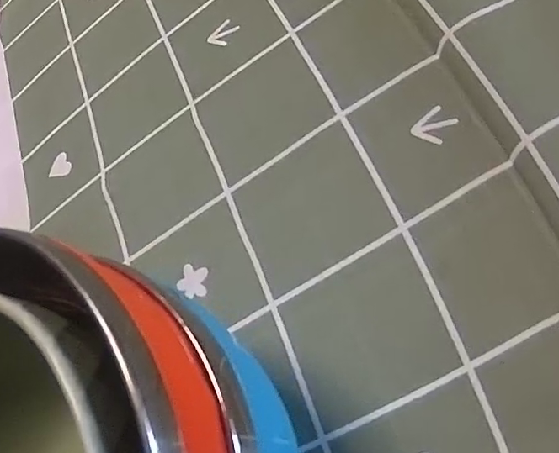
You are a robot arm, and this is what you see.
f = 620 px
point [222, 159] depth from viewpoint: 24 cm
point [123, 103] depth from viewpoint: 28 cm
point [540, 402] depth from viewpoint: 16 cm
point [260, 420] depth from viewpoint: 12 cm
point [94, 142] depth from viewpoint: 28 cm
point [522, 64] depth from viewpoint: 19 cm
